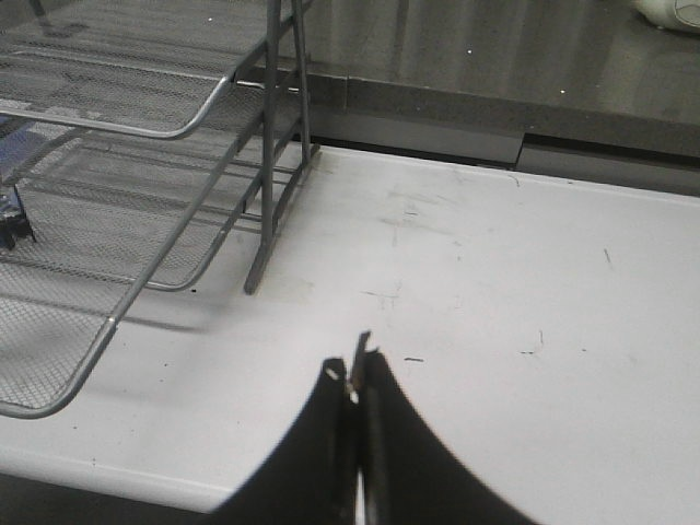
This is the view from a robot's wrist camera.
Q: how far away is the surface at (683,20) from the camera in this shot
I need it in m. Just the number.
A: 0.909
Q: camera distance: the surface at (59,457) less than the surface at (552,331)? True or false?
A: True
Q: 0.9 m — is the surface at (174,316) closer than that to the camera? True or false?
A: True
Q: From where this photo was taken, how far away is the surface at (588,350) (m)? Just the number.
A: 0.456
